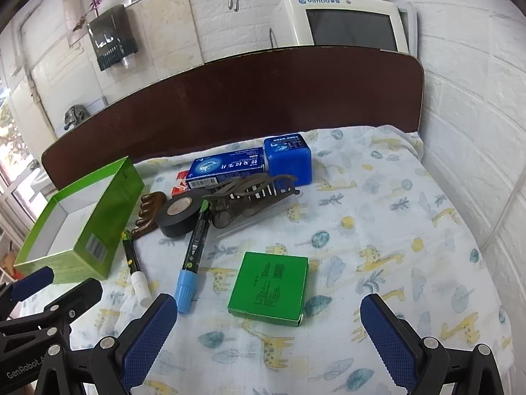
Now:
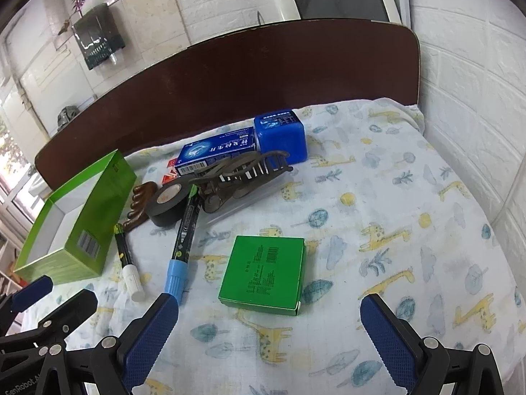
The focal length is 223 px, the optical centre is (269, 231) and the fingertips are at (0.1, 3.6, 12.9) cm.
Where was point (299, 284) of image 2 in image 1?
[302, 298]
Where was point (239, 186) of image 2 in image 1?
[248, 205]
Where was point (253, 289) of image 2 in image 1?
[260, 301]
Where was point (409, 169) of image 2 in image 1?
[405, 196]
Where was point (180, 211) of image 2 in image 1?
[191, 224]
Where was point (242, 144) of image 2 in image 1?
[252, 164]
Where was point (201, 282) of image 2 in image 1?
[209, 292]
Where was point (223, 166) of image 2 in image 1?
[235, 186]
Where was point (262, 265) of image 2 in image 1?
[269, 280]
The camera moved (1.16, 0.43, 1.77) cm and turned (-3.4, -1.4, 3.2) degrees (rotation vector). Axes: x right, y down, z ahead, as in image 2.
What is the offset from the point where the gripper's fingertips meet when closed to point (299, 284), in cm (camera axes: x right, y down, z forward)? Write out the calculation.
Same point in image 1: (302, 298)
Lens distortion: too large to triangulate
Depth ≈ 15.4 cm
Right of the camera ≈ 2.2 cm
Down from the camera ≈ 3.8 cm
Offset = (right, down, depth) − fingertips = (2.2, 3.8, 15.4) − (0.1, 3.6, 12.9) = (2.1, 0.2, 2.5) cm
Would closing now pinch that exact spot? no
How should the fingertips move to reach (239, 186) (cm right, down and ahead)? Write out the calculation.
Same point in image 1: (248, 205)
Lens distortion: small
Without the rotation = (248, 205) rotated by (3.4, 1.4, -3.2) degrees = (252, 193)
Disparity in x = 252 − 239 = 13 px
Pixels from centre = 252 − 269 = -17 px
Depth = (focal length × move right − pixels from centre × move ahead) / disparity = (223 × 1.16 − (-17) × 1.77) / 13 = (258.68 − (-30.09)) / 13 = 288.77 / 13 = 22.2 cm
Right of the camera = (x − centre x) × depth / focal length = (239 − 269) × 22.2 / 223 = -3.0 cm
Down from the camera = (y − centre y) × depth / focal length = (186 − 231) × 22.2 / 223 = -4.5 cm
Offset = (right, down, depth) − fingertips = (-3.0, -4.5, 22.2) − (0.1, 3.6, 12.9) = (-3.1, -8.1, 9.3) cm
Would closing now pinch that exact spot? no
